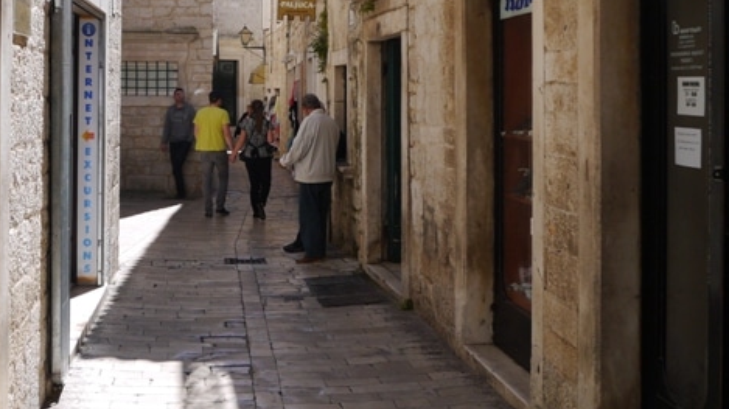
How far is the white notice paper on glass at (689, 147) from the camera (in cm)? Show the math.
Endpoints: (687, 127), (687, 168)
Physical size ≈ 16.3 cm
Apparent size = 168 - 127 = 41 px
Focal length ≈ 950 px
Depth = focal length * physical size / apparent size = 950 * 16.3 / 41 = 377.7 cm
